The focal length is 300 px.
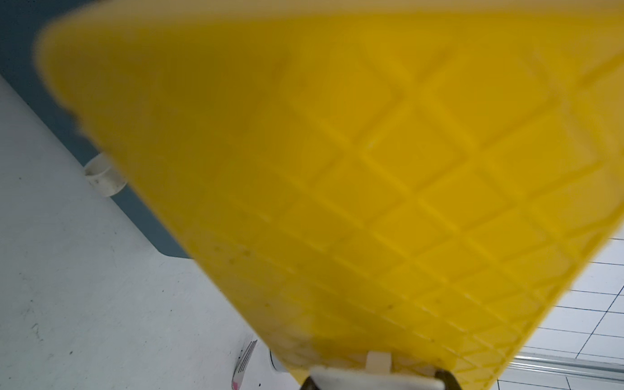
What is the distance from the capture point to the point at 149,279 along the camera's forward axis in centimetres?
25.6

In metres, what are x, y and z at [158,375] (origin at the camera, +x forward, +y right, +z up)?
(0.267, -0.119, -0.137)

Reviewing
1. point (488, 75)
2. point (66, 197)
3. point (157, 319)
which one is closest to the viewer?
point (488, 75)

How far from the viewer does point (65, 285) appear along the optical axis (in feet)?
0.671

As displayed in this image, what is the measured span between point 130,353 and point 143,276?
0.051 meters

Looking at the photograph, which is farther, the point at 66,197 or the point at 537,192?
the point at 66,197

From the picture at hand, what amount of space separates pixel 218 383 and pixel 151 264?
6.45 inches

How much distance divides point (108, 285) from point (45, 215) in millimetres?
56

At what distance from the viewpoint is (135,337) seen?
0.247 meters

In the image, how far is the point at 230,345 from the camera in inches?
14.07

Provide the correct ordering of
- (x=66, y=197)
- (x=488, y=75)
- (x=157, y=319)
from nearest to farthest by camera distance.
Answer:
(x=488, y=75)
(x=66, y=197)
(x=157, y=319)

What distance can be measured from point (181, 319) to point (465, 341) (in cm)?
27.4

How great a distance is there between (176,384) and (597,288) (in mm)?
704

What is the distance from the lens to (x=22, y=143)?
0.610 feet

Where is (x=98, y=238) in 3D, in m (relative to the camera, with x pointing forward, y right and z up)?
(0.221, -0.129, -0.027)

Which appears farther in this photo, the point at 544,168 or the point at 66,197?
the point at 66,197

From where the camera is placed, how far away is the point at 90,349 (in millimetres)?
217

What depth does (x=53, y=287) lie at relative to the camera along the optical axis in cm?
19.9

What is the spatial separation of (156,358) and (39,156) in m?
0.158

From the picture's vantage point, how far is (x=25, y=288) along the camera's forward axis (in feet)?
0.617

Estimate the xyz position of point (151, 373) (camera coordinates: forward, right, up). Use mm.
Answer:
(260, -121, -131)

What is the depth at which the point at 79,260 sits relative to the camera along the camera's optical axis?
211 mm
